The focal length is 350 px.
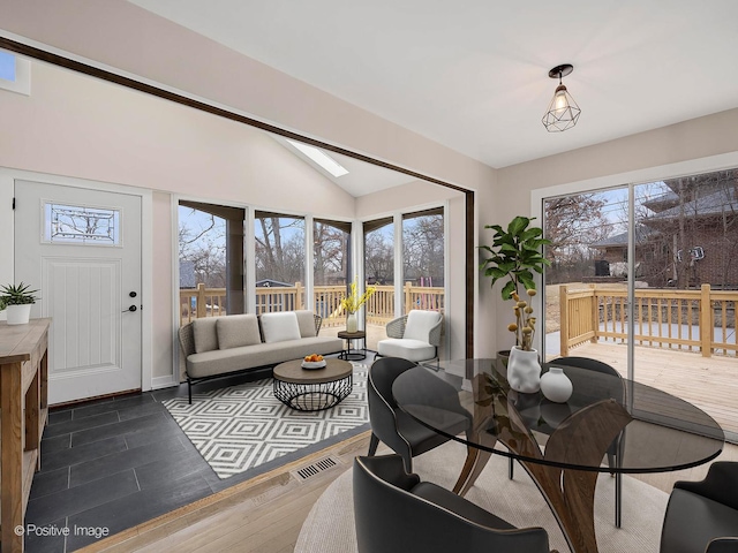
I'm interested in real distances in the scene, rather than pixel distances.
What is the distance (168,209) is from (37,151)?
1168 mm

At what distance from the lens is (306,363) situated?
3385 mm

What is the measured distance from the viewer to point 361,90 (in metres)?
2.55

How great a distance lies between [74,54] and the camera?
1573 millimetres

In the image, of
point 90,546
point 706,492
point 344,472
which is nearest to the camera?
point 706,492

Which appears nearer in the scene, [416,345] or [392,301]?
[416,345]

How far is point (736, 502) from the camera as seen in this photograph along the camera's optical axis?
1.21 m

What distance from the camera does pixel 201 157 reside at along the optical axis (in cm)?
423

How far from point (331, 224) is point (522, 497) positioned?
455 cm

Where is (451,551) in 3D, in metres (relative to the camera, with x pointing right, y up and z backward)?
(0.20, -0.65, -0.83)

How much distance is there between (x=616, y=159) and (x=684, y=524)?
323cm

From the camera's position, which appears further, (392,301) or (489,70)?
(392,301)

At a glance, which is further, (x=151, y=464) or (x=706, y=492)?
(x=151, y=464)

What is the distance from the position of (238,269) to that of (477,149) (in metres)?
3.33

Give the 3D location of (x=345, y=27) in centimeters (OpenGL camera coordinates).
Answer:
(-13, 139, -193)

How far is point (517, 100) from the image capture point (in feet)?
8.83

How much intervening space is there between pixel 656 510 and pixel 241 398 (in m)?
3.33

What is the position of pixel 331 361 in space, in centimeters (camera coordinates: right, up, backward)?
(-40, -90, -371)

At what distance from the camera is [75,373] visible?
11.3 feet

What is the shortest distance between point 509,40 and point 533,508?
2641 mm

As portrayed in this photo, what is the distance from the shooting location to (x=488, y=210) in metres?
4.19

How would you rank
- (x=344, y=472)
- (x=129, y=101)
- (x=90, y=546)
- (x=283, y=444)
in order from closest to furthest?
(x=90, y=546), (x=344, y=472), (x=283, y=444), (x=129, y=101)

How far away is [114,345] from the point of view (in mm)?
3660
